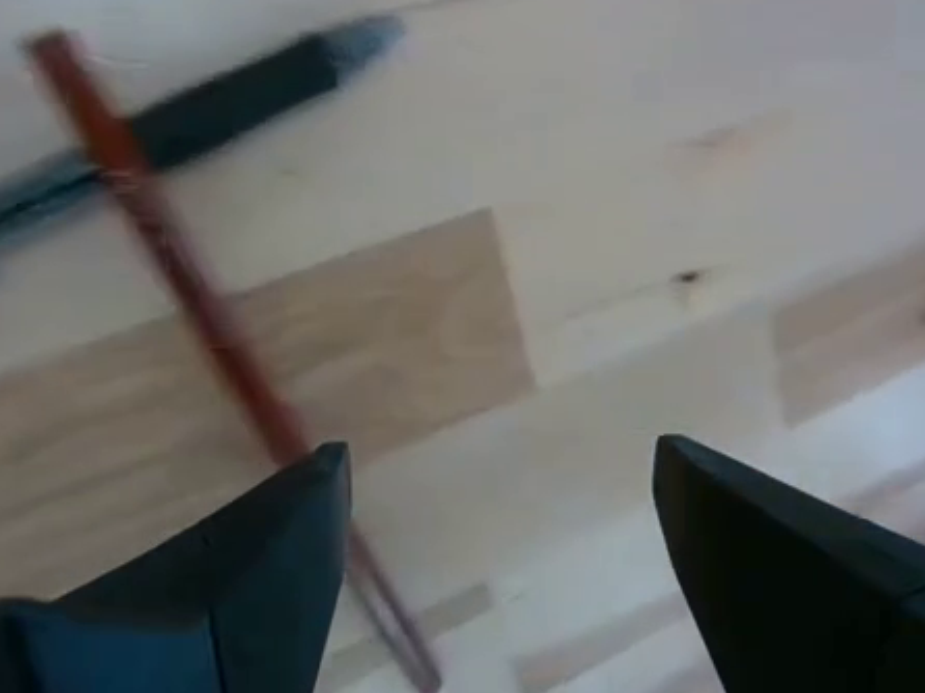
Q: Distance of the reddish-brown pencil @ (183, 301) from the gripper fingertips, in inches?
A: ~3.0 inches
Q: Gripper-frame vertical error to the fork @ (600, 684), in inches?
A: I can't answer that: there isn't a fork in the photo.
